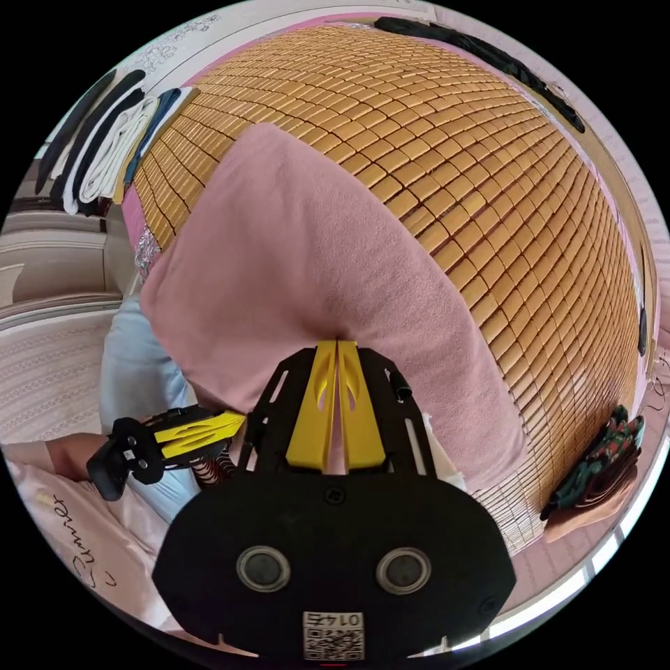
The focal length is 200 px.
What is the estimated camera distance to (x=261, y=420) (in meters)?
0.07

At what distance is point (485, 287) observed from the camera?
15.4cm

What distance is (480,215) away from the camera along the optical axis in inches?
5.44

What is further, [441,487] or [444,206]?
[444,206]

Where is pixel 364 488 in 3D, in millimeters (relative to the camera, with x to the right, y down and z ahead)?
(8, 40, 45)

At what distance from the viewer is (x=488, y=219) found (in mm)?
138

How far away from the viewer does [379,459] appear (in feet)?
0.19

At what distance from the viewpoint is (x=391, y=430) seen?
6.7cm

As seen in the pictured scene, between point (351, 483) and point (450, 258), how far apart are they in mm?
187

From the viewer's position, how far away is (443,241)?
150mm

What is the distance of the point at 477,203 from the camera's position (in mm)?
135

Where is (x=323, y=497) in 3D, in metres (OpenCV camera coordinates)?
(-0.004, 0.042, 0.043)

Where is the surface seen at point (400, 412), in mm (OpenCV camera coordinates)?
(25, 28, 73)

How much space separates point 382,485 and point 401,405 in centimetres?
3.6

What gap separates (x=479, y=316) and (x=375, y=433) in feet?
0.55

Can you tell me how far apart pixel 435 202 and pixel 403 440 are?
0.637ft

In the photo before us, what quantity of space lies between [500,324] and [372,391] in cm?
17.6

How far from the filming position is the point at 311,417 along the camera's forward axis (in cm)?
7.3

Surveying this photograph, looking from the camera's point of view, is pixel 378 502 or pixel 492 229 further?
pixel 492 229

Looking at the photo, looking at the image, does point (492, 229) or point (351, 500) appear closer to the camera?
point (351, 500)

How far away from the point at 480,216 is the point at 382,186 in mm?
102
